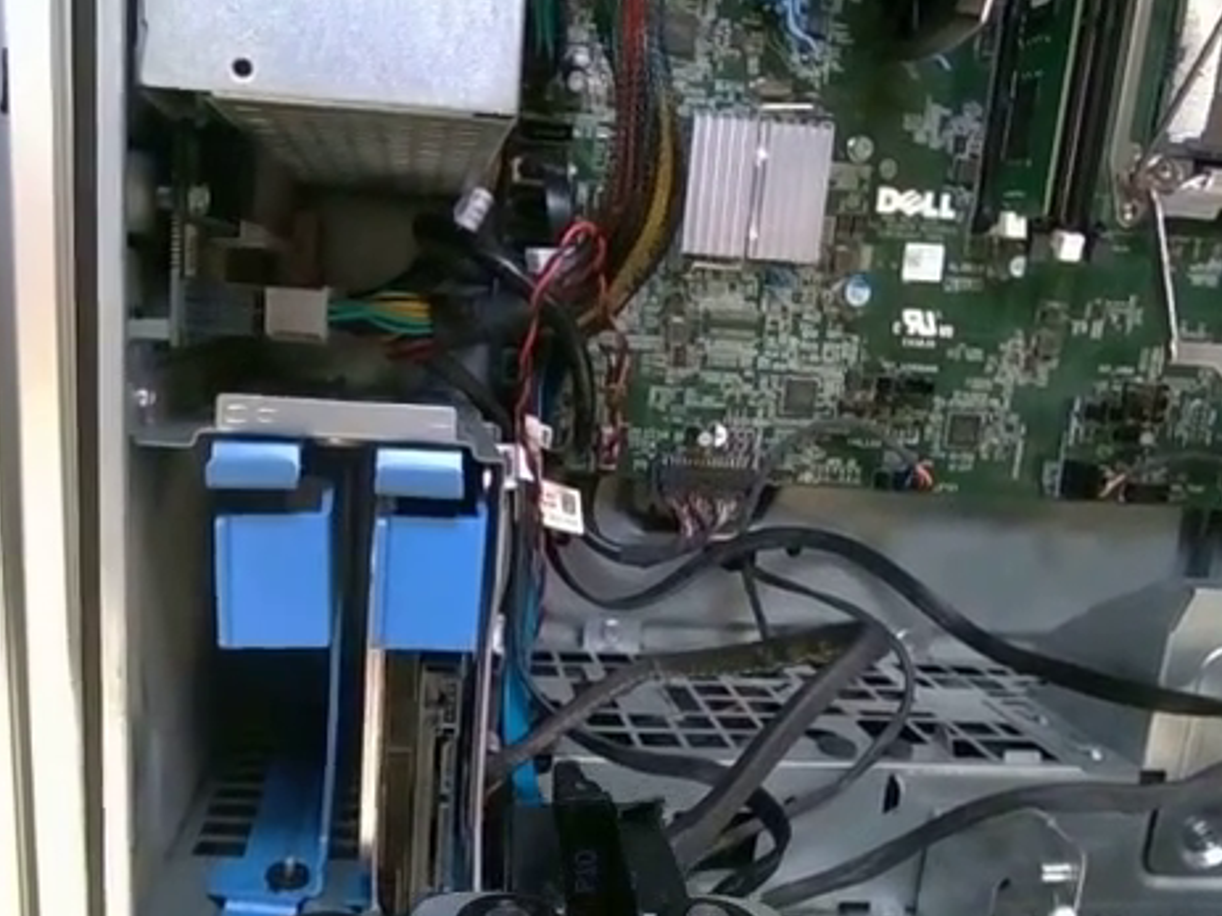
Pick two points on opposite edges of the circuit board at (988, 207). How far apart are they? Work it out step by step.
Actual size: about 15.3 cm
Opposite edges: (971, 495), (1001, 10)
Size in the image = sqrt((1001 - 971)^2 + (495 - 10)^2) = 486 px
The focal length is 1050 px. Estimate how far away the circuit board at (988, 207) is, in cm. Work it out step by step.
Depth = focal length * actual size / size in the image = 1050 * 15.3 / 486 = 33.1 cm
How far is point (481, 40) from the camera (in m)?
0.172
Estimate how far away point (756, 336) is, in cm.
33.4
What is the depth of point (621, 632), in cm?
36.2
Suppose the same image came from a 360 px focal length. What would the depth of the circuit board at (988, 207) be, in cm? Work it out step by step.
Depth = focal length * actual size / size in the image = 360 * 15.3 / 486 = 11.3 cm
